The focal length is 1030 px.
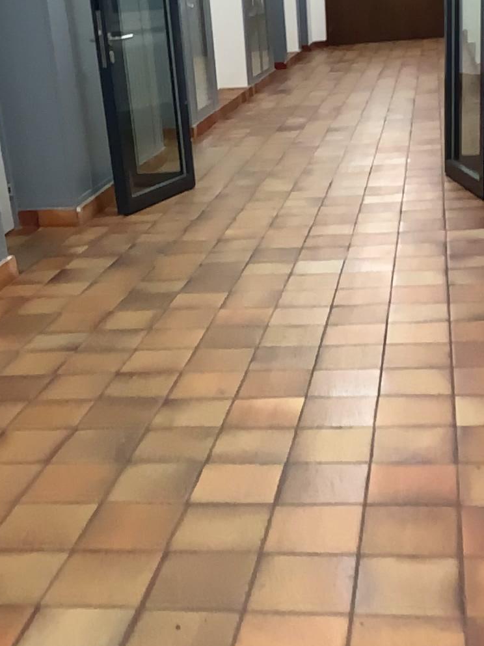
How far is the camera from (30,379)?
384cm

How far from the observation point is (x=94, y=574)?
254 cm

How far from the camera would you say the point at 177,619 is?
2323mm

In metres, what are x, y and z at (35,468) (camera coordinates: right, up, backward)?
(-0.63, -0.44, -3.13)

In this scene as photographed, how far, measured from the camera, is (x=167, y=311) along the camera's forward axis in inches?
176

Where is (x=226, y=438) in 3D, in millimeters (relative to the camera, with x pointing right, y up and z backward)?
(-50, -362, -3216)

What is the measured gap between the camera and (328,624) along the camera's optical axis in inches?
88.8

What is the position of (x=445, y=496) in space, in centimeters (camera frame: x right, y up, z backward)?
(55, -47, -276)

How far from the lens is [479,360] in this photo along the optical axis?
144 inches

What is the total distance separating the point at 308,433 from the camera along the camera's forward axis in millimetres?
3202

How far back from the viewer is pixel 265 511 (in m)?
2.76

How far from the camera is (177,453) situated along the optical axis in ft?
10.3
